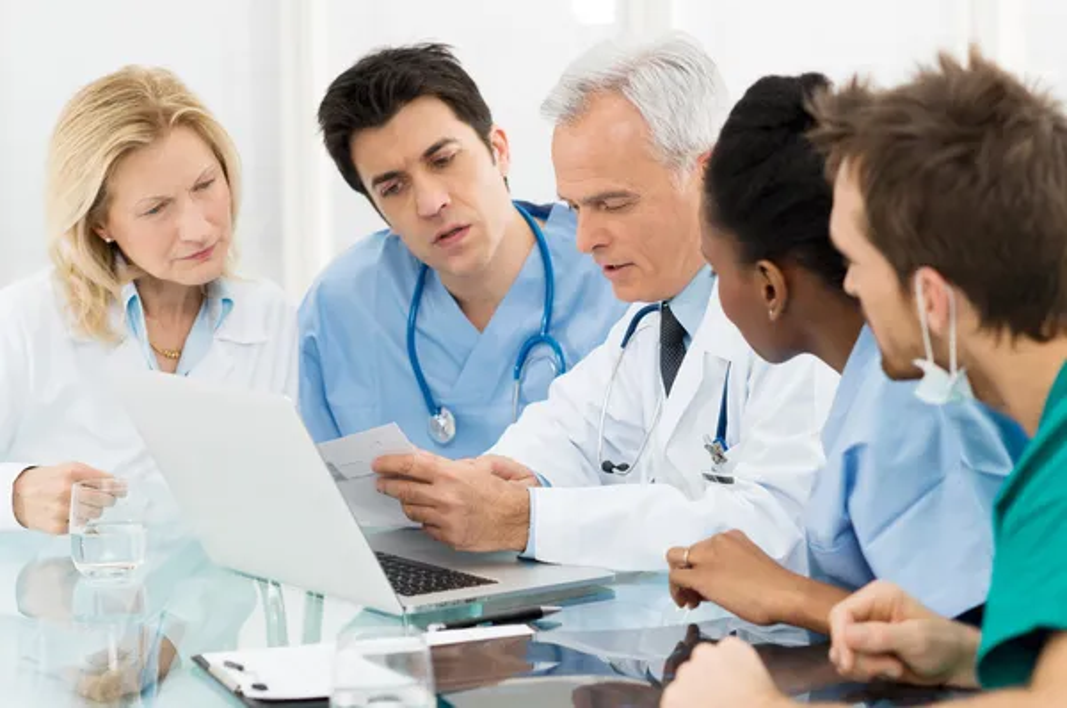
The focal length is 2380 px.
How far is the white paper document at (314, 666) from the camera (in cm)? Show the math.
Edges: (198, 662), (533, 635)
Real span across the view ≈ 28.8 cm
Apparent span = sqrt((533 - 198)^2 + (662 - 635)^2) = 336 px
Depth = focal length * real span / apparent span = 2380 * 28.8 / 336 = 204.0 cm
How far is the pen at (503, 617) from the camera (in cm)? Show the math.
Edges: (430, 628), (560, 608)
Real span across the view ≈ 12.1 cm
Apparent span = sqrt((560 - 430)^2 + (628 - 608)^2) = 132 px
Depth = focal length * real span / apparent span = 2380 * 12.1 / 132 = 218.2 cm
